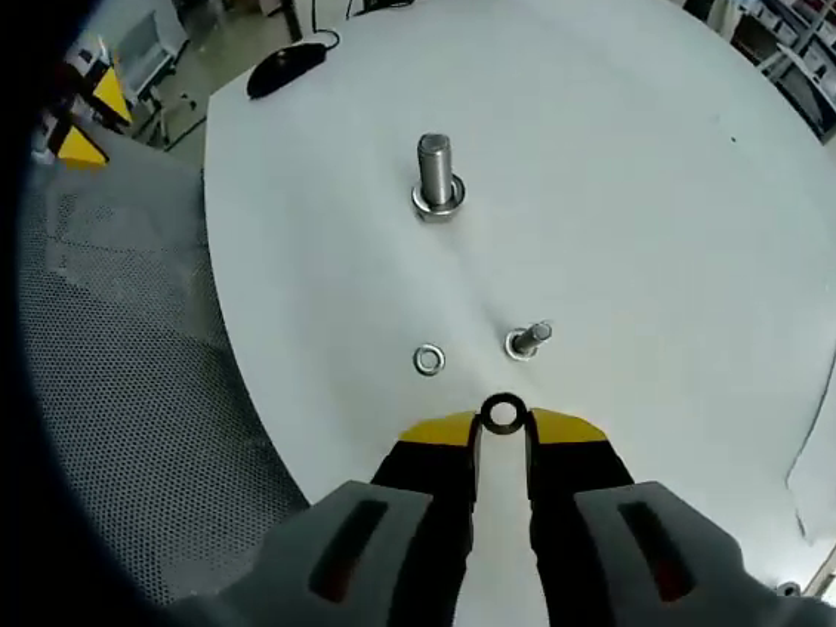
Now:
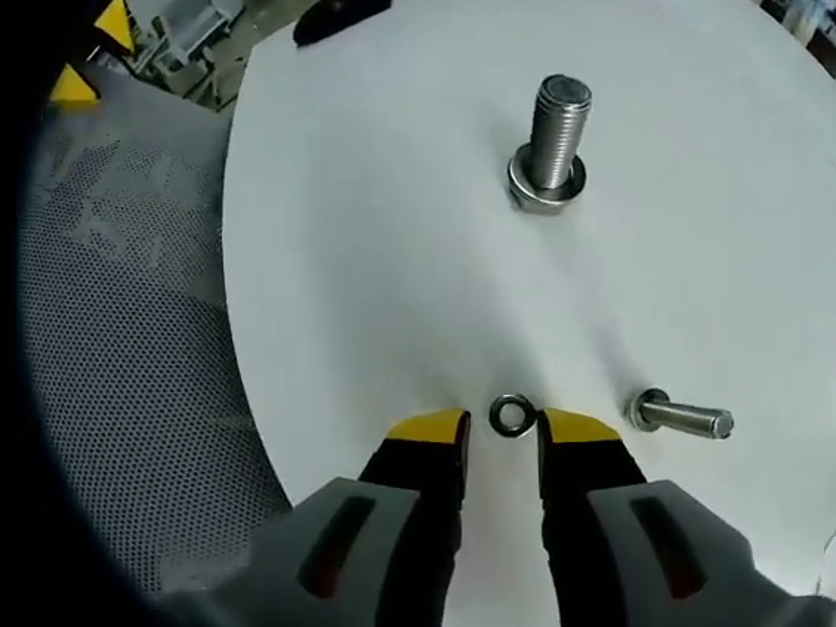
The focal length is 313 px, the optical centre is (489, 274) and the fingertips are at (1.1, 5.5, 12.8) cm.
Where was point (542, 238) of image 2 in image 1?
[441, 241]
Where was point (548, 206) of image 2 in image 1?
[441, 216]
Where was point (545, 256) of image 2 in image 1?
[445, 255]
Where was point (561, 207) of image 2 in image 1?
[452, 215]
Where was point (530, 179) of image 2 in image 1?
[426, 199]
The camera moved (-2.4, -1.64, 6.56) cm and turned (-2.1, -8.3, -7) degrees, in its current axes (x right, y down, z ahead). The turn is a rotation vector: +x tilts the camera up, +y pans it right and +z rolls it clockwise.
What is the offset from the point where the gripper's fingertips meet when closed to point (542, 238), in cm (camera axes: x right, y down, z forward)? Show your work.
Same point in image 1: (441, 241)
Lens distortion: small
Corrected for the turn = (441, 241) rotated by (2.1, 8.3, 7) degrees = (492, 227)
Parallax in x = 492 - 542 = -50 px
Pixels from centre = 492 - 489 = 3 px
Depth = (focal length * move right - pixels from centre * move ahead) / parallax = (313 * (-2.4) - 3 * 6.56) / (-50) = (-751.2 - 19.68) / (-50) = -770.88 / (-50) = 15.4 cm
Right of the camera = (x - centre x) * depth / focal length = (542 - 489) * 15.4 / 313 = 2.6 cm
Down from the camera = (y - centre y) * depth / focal length = (238 - 274) * 15.4 / 313 = -1.8 cm
From the fingertips = (right, down, depth) - fingertips = (2.6, -1.8, 15.4) - (1.1, 5.5, 12.8) = (1.5, -7.3, 2.6) cm
Would closing now pinch that exact spot? no
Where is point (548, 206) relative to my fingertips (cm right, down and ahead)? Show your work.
Same point in image 1: (441, 216)
Lens distortion: small
Corrected for the turn = (441, 216) rotated by (2.1, 8.3, 7) degrees = (494, 202)
Parallax in x = 494 - 548 = -54 px
Pixels from centre = 494 - 489 = 5 px
Depth = (focal length * move right - pixels from centre * move ahead) / parallax = (313 * (-2.4) - 5 * 6.56) / (-54) = (-751.2 - 32.8) / (-54) = -784 / (-54) = 14.5 cm
Right of the camera: about 2.8 cm
Down from the camera: about -3.3 cm
From the fingertips = (right, down, depth) - fingertips = (2.8, -3.3, 14.5) - (1.1, 5.5, 12.8) = (1.7, -8.8, 1.7) cm
Would closing now pinch that exact spot? no
